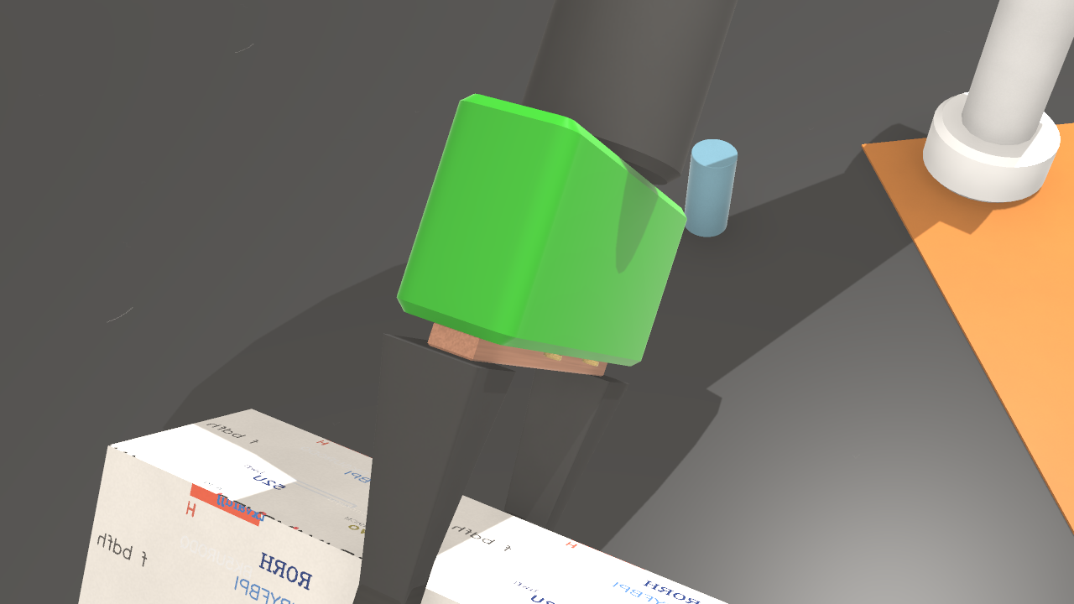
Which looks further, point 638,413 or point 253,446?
point 638,413

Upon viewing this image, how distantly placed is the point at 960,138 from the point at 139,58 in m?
0.554

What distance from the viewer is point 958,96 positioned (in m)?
0.680

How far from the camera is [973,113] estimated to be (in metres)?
0.648

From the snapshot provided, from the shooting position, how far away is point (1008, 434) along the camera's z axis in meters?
0.549

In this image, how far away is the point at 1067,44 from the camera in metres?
0.602

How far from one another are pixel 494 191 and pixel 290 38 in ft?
1.944

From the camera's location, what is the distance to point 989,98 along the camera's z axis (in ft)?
2.077

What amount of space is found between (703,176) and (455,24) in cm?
27.7

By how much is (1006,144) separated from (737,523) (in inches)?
11.75

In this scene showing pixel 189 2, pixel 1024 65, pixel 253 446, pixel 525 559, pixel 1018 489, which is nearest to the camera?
pixel 525 559

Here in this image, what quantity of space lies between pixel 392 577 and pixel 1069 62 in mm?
685

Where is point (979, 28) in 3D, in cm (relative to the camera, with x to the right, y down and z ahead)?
(32.0, -19.8, 79.6)

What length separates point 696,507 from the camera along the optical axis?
1.712 feet

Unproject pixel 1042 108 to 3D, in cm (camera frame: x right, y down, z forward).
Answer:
(29.1, -11.1, 63.4)

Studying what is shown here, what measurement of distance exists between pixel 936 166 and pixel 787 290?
0.451 ft

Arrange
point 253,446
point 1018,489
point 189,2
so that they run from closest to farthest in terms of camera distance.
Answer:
point 253,446 → point 1018,489 → point 189,2

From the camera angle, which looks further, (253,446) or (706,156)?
(706,156)

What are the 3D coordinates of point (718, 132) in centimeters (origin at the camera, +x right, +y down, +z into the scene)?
(11.8, -11.1, 71.7)

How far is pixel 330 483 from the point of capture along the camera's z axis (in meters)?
0.326

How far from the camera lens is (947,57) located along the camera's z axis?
2.532ft

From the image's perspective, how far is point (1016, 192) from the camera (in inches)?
25.77

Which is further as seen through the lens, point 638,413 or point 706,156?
point 706,156
